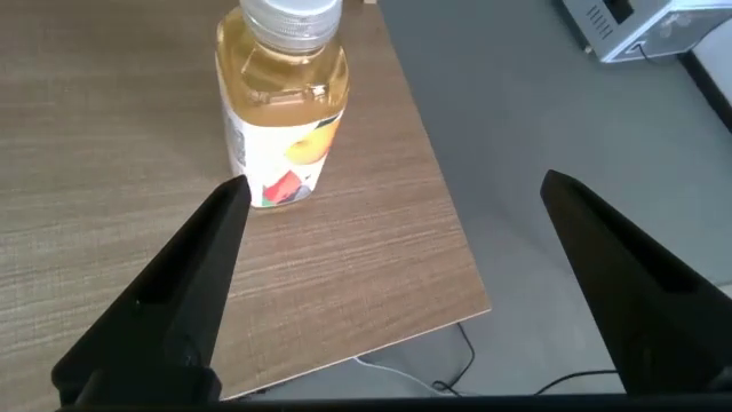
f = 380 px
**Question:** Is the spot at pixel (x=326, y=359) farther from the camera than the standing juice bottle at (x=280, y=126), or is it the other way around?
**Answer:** spot at pixel (x=326, y=359)

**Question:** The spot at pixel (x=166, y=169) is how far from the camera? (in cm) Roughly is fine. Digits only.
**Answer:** 27

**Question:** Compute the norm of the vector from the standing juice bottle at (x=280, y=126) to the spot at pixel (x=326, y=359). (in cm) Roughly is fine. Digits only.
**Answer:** 17

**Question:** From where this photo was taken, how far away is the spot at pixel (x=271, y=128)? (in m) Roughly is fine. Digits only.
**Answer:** 0.18

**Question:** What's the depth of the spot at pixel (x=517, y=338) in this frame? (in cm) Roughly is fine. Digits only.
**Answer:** 111

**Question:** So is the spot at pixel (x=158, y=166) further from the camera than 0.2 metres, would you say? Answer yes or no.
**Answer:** yes

